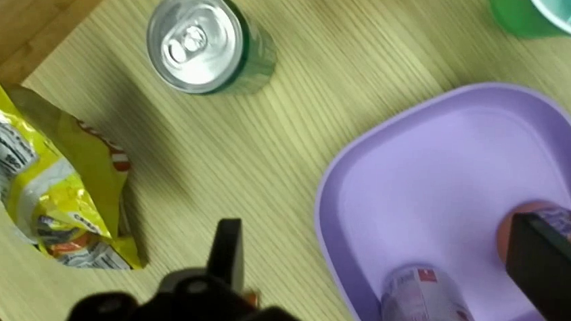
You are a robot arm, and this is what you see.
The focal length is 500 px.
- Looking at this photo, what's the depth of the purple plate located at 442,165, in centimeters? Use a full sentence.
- Measured from the camera, the purple plate located at 442,165 is 36 centimeters away.
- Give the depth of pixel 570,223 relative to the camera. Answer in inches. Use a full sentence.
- Measured from the camera, pixel 570,223 is 12 inches away.
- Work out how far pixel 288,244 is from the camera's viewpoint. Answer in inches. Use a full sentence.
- The camera sees pixel 288,244 at a depth of 15 inches.
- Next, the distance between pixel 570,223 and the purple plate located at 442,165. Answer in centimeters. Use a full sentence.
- Taking depth into account, pixel 570,223 and the purple plate located at 442,165 are 9 centimeters apart.
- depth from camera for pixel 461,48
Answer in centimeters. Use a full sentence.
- The depth of pixel 461,48 is 35 centimeters.
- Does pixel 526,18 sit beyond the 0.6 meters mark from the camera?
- nope
